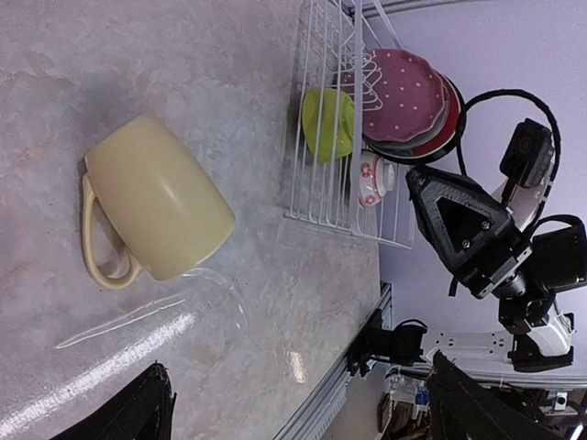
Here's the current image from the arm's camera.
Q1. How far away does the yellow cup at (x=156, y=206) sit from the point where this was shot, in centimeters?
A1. 19.0 cm

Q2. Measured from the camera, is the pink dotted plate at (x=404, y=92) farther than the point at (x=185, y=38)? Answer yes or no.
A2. Yes

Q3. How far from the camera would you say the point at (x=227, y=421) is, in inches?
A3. 13.1 in

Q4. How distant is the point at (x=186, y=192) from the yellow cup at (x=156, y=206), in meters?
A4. 0.022 m

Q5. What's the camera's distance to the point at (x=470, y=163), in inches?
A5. 26.8 in

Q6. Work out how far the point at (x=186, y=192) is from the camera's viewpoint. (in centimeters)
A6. 19.9 cm

